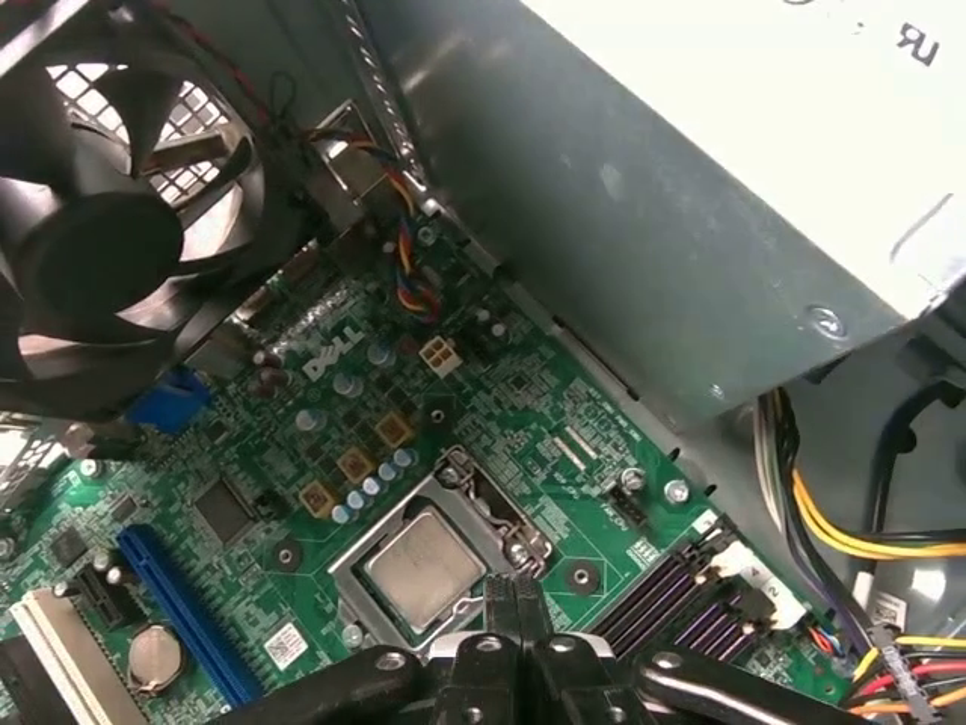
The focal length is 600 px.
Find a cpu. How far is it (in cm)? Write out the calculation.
Position in the image: (429, 574)
Edge pixels: (385, 601), (461, 537)
Apparent size = sqrt((461 - 385)^2 + (601 - 537)^2) = 99 px
Physical size: about 3.4 cm
Depth = focal length * physical size / apparent size = 600 * 3.4 / 99 = 20.6 cm
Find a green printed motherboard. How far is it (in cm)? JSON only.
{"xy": [308, 453], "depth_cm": 22.0}
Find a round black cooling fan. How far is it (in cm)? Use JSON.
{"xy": [106, 225], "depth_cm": 12.9}
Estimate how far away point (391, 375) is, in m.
0.222
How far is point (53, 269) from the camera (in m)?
0.127
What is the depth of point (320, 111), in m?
0.193
